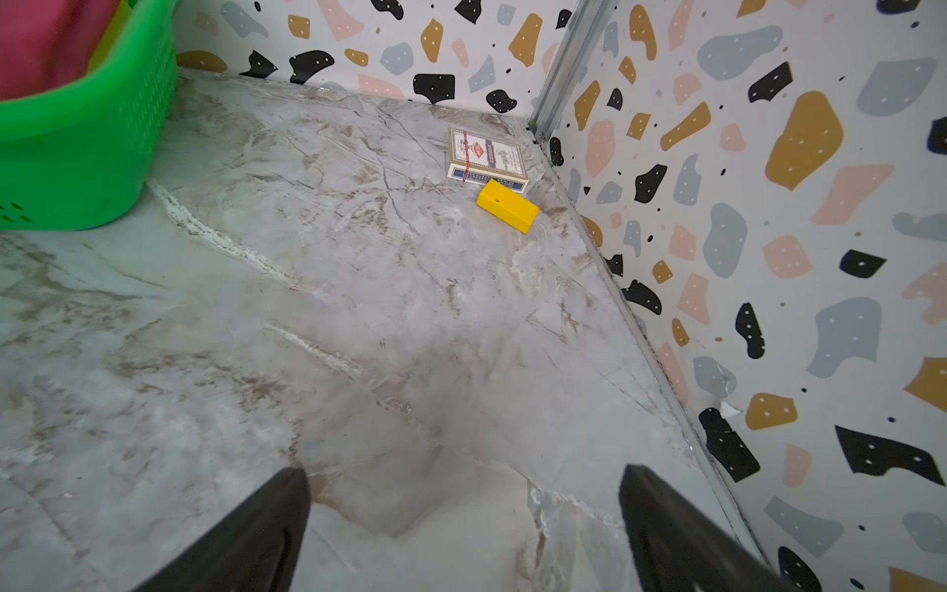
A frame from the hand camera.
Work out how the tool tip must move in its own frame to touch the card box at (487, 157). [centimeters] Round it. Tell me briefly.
2 cm right, 5 cm up and 32 cm forward, gripper frame.
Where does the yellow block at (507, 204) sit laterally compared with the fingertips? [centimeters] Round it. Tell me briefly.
Best guess: 4 cm right.
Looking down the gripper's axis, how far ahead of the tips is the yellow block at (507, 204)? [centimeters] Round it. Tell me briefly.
Still 27 cm.
